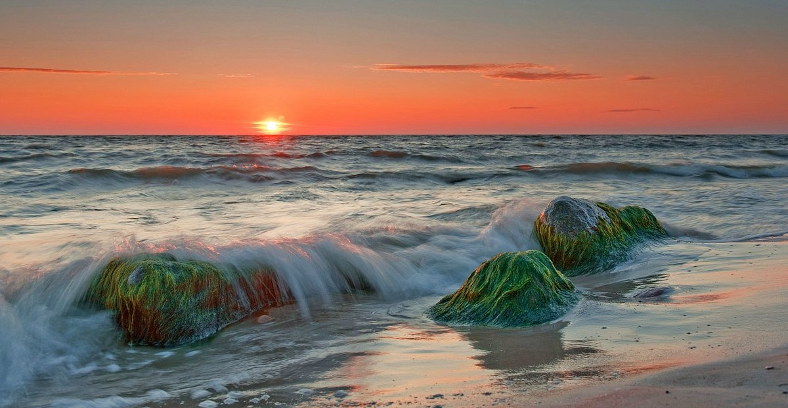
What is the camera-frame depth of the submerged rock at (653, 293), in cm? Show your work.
Edge pixels: (634, 296), (673, 289)
True size parallel to the image plane: about 30.5 cm
Size in pixels = sqrt((673 - 634)^2 + (296 - 289)^2) = 40 px
Focal length: about 590 px
Depth = focal length * true size / size in pixels = 590 * 30.5 / 40 = 449.9 cm
